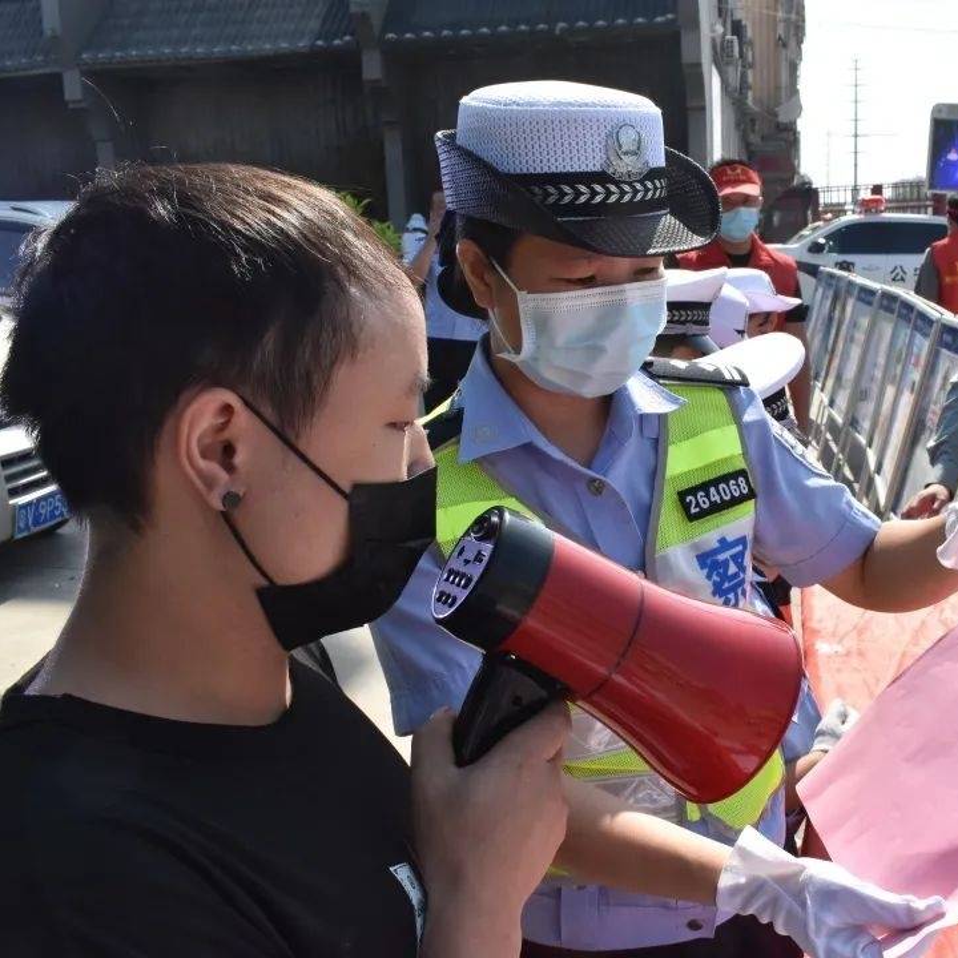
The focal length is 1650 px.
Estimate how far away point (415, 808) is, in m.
0.95
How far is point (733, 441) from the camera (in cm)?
127.2
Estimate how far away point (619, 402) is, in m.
1.29
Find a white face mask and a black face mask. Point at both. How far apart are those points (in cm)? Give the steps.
White face mask: at (584, 335), depth ≈ 128.1 cm
Black face mask: at (366, 563), depth ≈ 94.7 cm
Offset across the image ≈ 19.7 cm
Depth offset = 128.1 - 94.7 = 33.4 cm
Total distance = sqrt(offset across the image^2 + depth offset^2) = sqrt(19.7^2 + 33.4^2) = 38.8 cm
